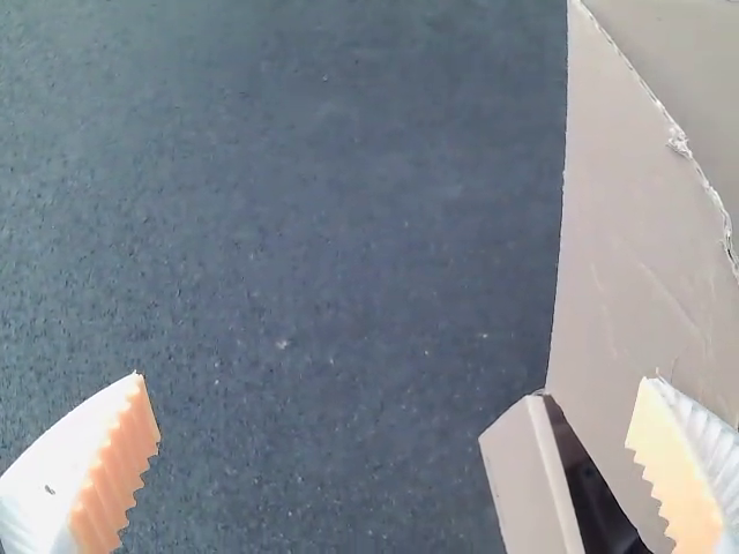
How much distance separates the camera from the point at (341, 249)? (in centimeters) around 31.3 centimeters
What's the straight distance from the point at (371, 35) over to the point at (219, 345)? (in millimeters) around 215 millimeters
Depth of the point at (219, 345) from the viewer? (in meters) around 0.288 meters
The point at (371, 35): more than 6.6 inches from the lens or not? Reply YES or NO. YES
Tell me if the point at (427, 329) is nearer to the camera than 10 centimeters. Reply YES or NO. NO
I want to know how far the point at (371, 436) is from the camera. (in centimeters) around 27.8 centimeters
